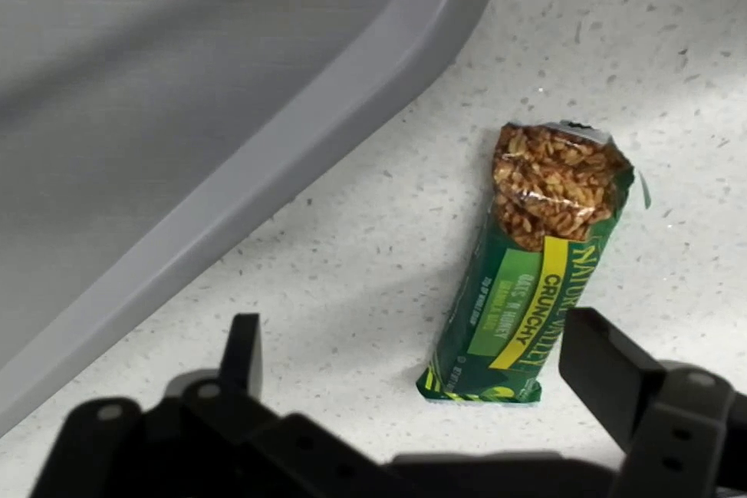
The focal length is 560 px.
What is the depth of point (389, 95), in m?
0.163
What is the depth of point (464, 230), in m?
0.215
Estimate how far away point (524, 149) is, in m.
0.181
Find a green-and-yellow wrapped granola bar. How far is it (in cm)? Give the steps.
Position in the image: (523, 277)
Endpoints: (474, 250), (584, 287)
Apparent span = √((584 - 474)² + (287 - 250)²) = 116 px
Real span ≈ 4.0 cm
Distance = focal length × real span / apparent span = 560 × 4.0 / 116 = 19.3 cm
